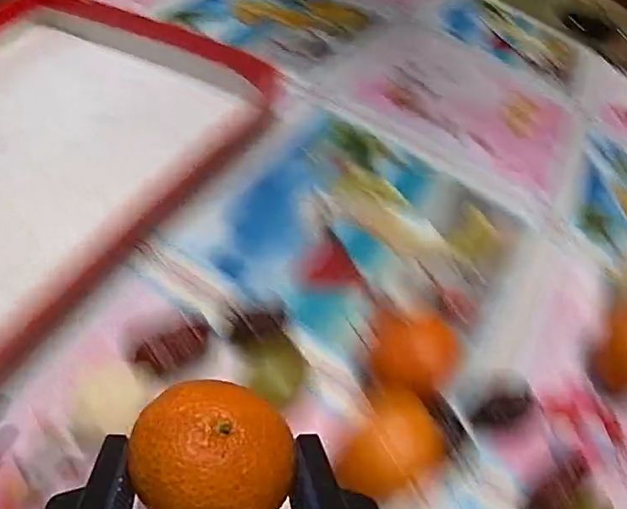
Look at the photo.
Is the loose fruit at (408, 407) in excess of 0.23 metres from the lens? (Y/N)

N

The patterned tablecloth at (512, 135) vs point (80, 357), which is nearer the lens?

Comparing how far the patterned tablecloth at (512, 135) and point (80, 357) are from the camera, the nearer is point (80, 357).

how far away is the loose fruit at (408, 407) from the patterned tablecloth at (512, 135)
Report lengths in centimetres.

The segment joining the patterned tablecloth at (512, 135) and the loose fruit at (408, 407) has a length of 21.8 centimetres.

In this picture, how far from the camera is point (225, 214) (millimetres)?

The camera is separated from point (225, 214) by 228 millimetres.

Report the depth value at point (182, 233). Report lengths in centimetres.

Looking through the camera, point (182, 233) is about 21.8 centimetres away.

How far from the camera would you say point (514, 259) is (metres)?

In camera coordinates, point (514, 259) has a depth of 0.240 metres.

